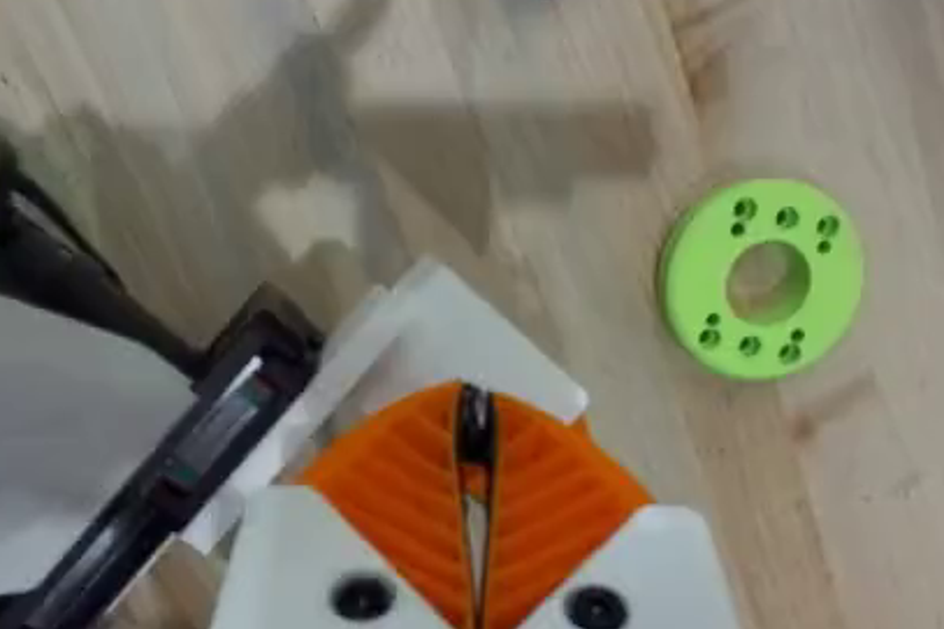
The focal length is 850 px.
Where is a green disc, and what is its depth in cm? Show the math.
Location: (754, 333)
Opposite edges: (659, 279), (861, 279)
Apparent span = 861 - 659 = 202 px
Real span ≈ 9.0 cm
Depth = focal length * real span / apparent span = 850 * 9.0 / 202 = 37.9 cm
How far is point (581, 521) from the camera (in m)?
0.161
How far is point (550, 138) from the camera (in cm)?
36.5
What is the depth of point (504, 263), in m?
0.379
